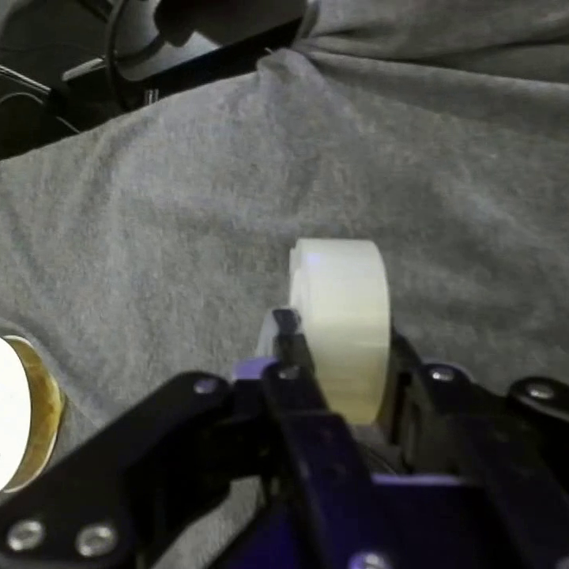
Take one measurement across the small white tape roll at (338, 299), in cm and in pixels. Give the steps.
Physical span ≈ 2.2 cm
Edges: (303, 331), (390, 331)
Apparent span = 390 - 303 = 87 px
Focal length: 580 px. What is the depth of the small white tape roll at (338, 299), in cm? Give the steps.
Distance = focal length · physical span / apparent span = 580 · 2.2 / 87 = 14.7 cm
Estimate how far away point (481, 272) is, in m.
0.248
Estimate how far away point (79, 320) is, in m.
0.366
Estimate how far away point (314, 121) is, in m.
0.298
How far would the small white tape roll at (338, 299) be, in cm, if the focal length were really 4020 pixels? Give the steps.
Distance = focal length · physical span / apparent span = 4020 · 2.2 / 87 = 101.7 cm
